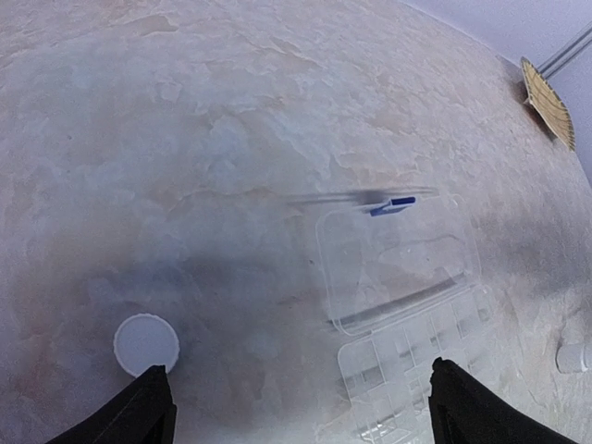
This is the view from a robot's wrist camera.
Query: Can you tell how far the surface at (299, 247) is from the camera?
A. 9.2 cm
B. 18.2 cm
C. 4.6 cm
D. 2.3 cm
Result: B.
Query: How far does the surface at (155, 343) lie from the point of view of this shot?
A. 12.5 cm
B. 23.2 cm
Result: A.
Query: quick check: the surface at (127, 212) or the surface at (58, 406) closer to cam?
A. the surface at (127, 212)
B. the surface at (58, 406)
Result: B.
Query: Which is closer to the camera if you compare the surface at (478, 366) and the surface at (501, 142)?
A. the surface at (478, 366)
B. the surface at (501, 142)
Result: A.
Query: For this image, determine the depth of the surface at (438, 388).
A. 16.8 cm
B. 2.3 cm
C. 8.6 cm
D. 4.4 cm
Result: C.
